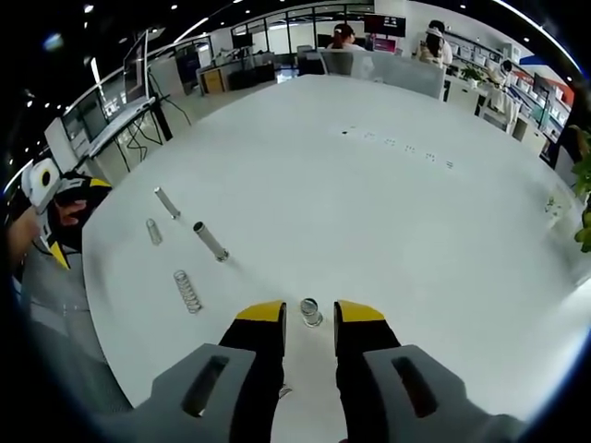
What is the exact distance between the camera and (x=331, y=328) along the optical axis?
0.152 metres

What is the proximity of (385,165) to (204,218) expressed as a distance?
28.4 cm

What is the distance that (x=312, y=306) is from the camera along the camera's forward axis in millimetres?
117

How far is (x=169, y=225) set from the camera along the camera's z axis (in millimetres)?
248

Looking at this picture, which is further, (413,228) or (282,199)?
(282,199)

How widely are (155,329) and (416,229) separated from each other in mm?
332

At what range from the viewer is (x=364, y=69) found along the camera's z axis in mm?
712

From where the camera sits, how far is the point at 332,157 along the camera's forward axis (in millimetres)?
308

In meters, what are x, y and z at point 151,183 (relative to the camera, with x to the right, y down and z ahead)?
(-0.333, -0.079, 0.334)

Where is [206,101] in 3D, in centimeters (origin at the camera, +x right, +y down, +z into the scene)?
(-225.6, -275.2, 360.0)

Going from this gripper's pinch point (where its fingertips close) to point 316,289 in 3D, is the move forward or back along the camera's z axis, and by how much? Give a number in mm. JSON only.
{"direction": "forward", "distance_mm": 52}

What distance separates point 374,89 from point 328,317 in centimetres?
79.1

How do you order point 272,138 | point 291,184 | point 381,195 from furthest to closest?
point 272,138, point 291,184, point 381,195

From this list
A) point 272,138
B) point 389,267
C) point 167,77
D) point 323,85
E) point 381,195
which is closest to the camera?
point 389,267

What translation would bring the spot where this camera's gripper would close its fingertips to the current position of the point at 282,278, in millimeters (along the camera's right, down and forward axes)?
(-24, -3, 62)

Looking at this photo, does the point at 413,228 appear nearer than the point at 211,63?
Yes

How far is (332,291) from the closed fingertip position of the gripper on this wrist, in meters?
0.055

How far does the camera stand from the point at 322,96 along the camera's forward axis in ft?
1.766

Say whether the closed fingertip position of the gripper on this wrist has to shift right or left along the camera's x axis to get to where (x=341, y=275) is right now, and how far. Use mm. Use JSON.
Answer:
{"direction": "right", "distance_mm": 34}

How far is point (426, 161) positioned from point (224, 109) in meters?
0.631

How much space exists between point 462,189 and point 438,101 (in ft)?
2.016

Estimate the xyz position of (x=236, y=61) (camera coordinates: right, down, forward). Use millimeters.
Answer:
(-1623, -3906, 3474)

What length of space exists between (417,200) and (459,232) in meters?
0.074

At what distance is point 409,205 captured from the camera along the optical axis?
230mm

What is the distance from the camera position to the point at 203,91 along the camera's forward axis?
3.866 meters

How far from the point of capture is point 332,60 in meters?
1.461
